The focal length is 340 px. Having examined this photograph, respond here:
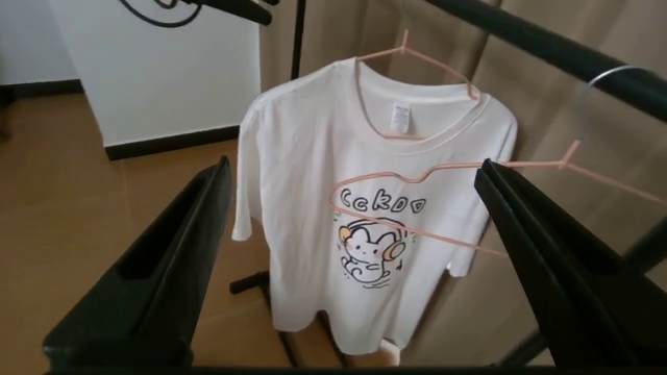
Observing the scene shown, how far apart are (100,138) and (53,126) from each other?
265mm

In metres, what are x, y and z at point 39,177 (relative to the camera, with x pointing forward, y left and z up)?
(1.464, 1.297, 0.040)

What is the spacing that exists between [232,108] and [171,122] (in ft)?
0.993

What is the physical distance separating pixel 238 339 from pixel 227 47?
48.68 inches

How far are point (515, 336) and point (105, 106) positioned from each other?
1.706 meters

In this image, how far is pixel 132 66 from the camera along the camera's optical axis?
55.06 inches

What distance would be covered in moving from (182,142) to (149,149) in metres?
0.159

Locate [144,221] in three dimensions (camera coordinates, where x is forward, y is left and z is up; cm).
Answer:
(139.3, 78.2, -14.5)

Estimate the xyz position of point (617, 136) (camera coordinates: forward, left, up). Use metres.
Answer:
(0.438, -0.379, 0.066)

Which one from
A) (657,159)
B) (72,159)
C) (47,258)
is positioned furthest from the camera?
(72,159)

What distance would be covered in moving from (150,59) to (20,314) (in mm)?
1040

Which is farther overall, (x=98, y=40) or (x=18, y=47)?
(x=18, y=47)

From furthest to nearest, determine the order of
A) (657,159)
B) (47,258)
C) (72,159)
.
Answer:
(72,159) → (47,258) → (657,159)

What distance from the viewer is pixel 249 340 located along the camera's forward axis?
1.172m

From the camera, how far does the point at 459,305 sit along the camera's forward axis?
835 mm

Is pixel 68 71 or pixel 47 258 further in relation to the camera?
pixel 68 71

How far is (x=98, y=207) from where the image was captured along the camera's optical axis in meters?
1.401

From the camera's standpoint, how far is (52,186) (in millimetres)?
1439

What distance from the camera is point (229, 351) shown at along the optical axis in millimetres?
1132

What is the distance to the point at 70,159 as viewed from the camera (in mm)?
1568

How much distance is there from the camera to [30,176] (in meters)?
1.463

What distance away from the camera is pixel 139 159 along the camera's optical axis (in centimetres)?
164.1

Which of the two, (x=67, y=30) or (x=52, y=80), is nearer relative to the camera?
(x=67, y=30)
